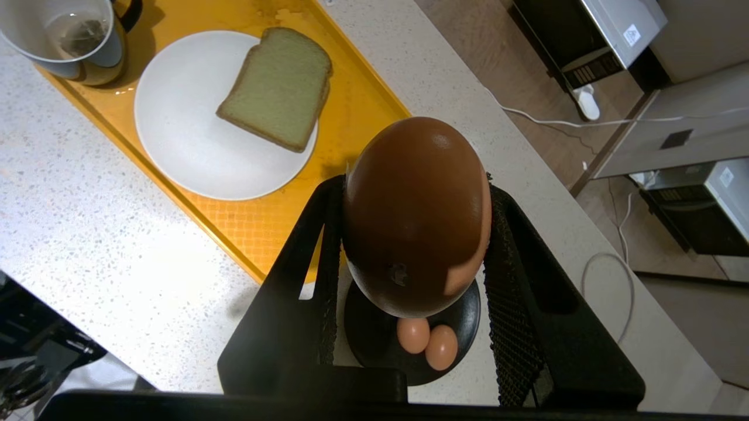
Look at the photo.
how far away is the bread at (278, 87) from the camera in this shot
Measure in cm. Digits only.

43.6

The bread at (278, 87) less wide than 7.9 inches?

yes

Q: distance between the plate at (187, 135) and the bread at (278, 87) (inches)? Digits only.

4.7

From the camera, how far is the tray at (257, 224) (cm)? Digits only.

45.6

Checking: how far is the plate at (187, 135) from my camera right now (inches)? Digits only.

17.2

